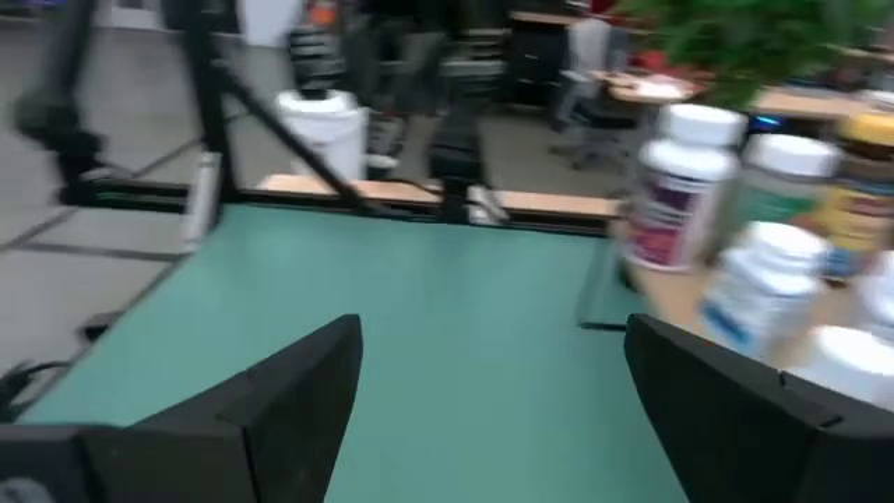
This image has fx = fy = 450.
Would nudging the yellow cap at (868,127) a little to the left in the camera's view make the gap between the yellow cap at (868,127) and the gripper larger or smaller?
smaller
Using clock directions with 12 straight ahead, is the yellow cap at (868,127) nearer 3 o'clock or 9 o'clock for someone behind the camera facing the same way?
3 o'clock
